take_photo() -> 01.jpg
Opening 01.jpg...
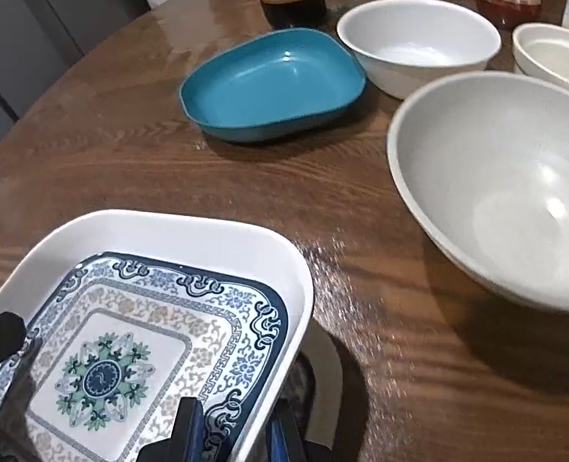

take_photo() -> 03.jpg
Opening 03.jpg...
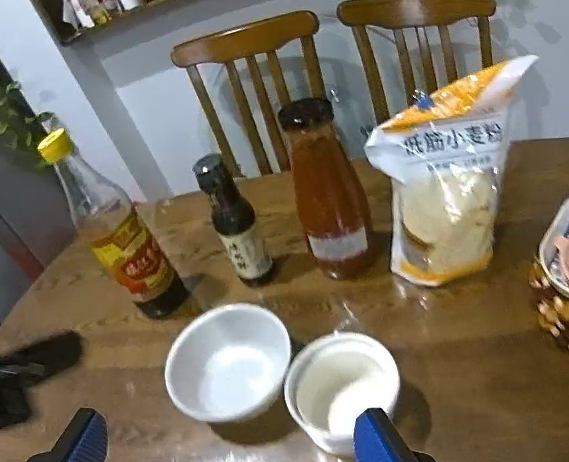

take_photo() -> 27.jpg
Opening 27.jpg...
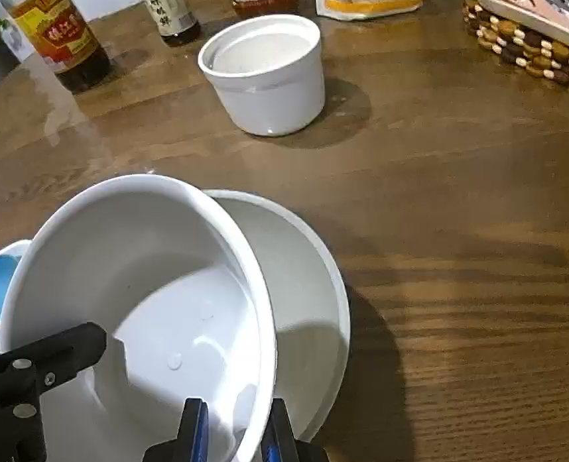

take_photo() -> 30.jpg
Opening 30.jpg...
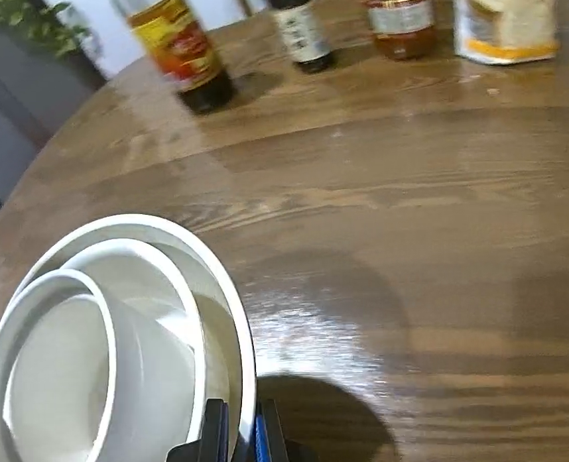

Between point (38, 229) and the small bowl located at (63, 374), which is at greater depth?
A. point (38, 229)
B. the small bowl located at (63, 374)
A
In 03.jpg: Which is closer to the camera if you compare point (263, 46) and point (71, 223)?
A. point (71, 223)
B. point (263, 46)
B
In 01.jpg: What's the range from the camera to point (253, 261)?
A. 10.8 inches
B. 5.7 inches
B
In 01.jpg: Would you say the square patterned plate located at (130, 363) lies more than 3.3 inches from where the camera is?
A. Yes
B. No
A
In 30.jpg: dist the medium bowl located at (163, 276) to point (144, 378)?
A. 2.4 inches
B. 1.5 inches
B
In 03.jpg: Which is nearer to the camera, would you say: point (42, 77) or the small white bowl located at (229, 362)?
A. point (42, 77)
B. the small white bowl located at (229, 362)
B
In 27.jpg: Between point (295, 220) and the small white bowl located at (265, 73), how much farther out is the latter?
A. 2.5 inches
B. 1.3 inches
A
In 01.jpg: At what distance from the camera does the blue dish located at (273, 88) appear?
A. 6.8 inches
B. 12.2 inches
B
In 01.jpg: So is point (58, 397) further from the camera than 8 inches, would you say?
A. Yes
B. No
B
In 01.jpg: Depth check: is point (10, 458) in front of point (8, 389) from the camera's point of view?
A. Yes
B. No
A
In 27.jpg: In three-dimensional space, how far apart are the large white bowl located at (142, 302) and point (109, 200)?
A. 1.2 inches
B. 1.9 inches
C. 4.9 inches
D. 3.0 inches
B
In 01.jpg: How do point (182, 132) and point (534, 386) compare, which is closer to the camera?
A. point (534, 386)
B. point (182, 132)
A
